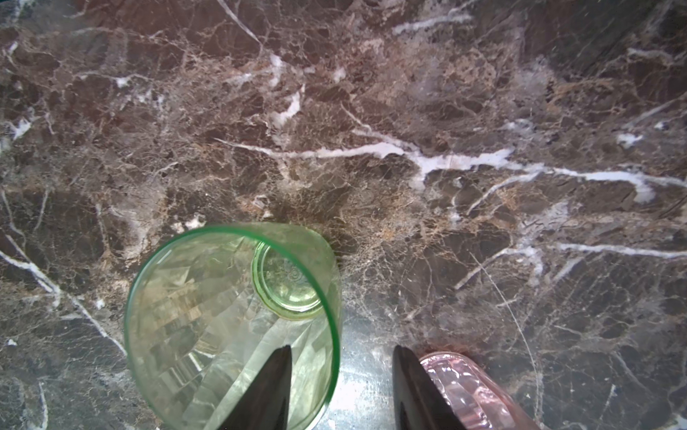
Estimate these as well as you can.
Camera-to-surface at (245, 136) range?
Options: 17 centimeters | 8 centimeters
17 centimeters
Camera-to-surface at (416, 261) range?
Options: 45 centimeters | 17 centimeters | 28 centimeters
17 centimeters
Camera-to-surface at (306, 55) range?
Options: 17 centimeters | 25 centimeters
17 centimeters
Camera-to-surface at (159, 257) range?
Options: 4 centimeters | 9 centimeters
9 centimeters
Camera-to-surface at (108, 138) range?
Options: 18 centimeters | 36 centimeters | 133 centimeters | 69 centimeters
18 centimeters
